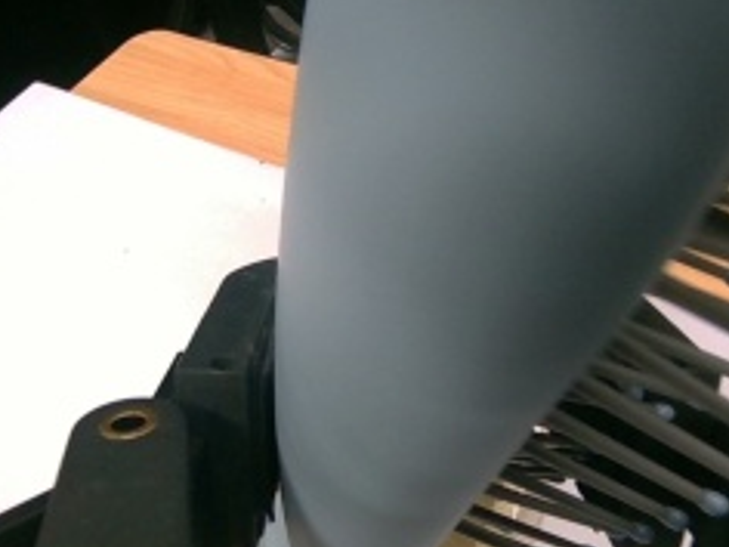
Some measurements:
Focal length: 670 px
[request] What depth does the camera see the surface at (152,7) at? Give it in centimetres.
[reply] ~135 cm
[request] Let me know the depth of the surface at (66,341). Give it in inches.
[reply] ~13 in
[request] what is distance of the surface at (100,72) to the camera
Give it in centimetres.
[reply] ~49 cm
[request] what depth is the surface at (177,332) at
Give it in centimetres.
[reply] ~32 cm
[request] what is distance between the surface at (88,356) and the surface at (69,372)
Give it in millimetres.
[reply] ~11 mm
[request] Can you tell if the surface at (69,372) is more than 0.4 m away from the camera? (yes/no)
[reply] no
